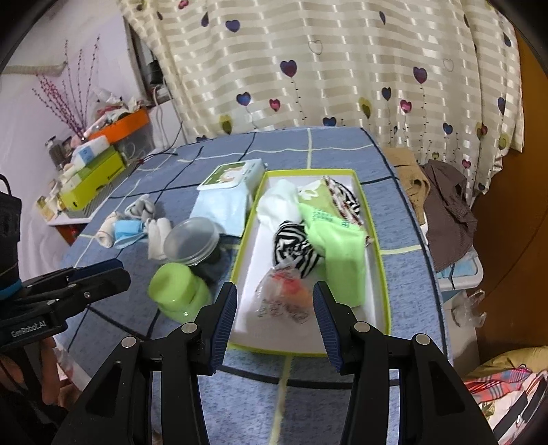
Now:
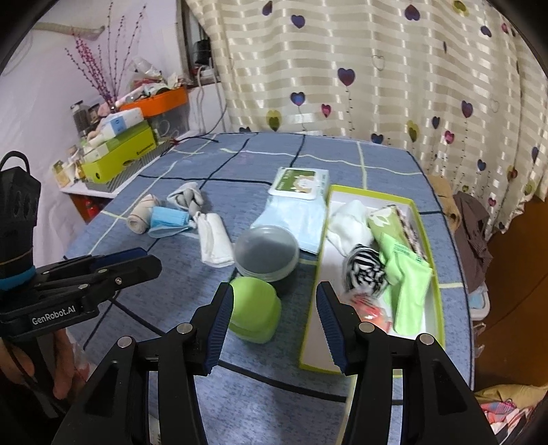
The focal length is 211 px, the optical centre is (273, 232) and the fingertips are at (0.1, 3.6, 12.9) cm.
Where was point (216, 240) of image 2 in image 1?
[162, 240]
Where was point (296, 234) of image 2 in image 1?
[222, 221]
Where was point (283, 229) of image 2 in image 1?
[207, 218]
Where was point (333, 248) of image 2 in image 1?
[266, 229]
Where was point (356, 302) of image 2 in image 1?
[275, 276]
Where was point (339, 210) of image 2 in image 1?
[267, 192]
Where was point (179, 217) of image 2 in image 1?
[135, 226]
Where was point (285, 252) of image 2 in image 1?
[204, 238]
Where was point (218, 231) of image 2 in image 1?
[165, 233]
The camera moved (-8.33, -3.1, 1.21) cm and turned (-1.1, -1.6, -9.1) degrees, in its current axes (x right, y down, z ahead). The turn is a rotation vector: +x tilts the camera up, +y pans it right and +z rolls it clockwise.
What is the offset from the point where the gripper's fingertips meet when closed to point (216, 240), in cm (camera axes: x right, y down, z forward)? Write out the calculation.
Same point in image 1: (162, 240)
Lens distortion: too large to triangulate
Depth by eye ≈ 28.5 cm
Right of the camera ≈ -7.9 cm
Down from the camera ≈ 1.1 cm
From the fingertips = (right, down, depth) − fingertips = (-7.9, 1.1, 28.5) − (0.1, 3.6, 12.9) = (-8.0, -2.5, 15.6) cm
Between the fingers? no
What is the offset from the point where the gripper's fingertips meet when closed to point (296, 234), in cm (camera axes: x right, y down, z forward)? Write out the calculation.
Same point in image 1: (222, 221)
Lens distortion: small
Corrected for the turn = (222, 221) rotated by (1.1, 1.6, 9.1) degrees = (231, 210)
Parallax in x = 231 − 296 = -65 px
Pixels from centre = 231 − 273 = -42 px
Depth = (focal length × move right − pixels from centre × move ahead) / parallax = (211 × (-8.33) − (-42) × 1.21) / (-65) = (-1757.63 − (-50.82)) / (-65) = -1706.81 / (-65) = 26.3 cm
Right of the camera = (x − centre x) × depth / focal length = (296 − 273) × 26.3 / 211 = 2.9 cm
Down from the camera = (y − centre y) × depth / focal length = (234 − 232) × 26.3 / 211 = 0.2 cm
From the fingertips = (right, down, depth) − fingertips = (2.9, 0.2, 26.3) − (0.1, 3.6, 12.9) = (2.8, -3.4, 13.4) cm
Between the fingers? no
